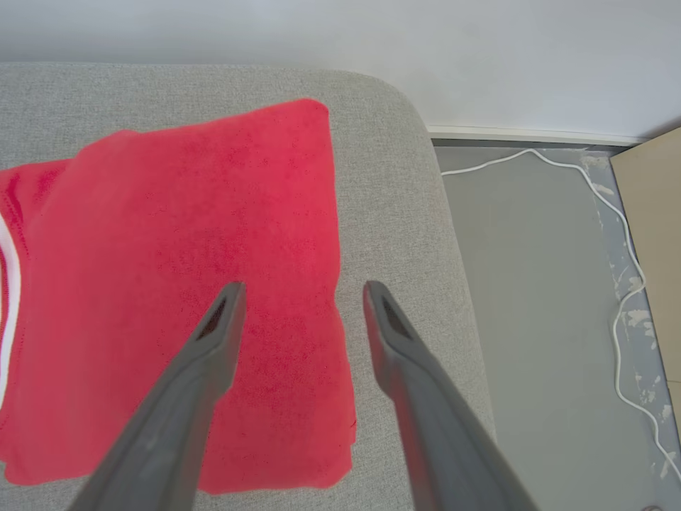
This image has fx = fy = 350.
The depth of the spot at pixel x=361, y=55 is 42.2 cm.
Of the spot at pixel x=502, y=61 and the spot at pixel x=249, y=55, the camera is farther from the spot at pixel x=502, y=61.
Relative to the camera, the spot at pixel x=291, y=52 sits at a depth of 40.0 cm.
Checking the spot at pixel x=355, y=262 against the spot at pixel x=549, y=365, the farther from the camera turns out to be the spot at pixel x=549, y=365.
The z-distance from the camera to the spot at pixel x=430, y=229 is 34.4 cm.
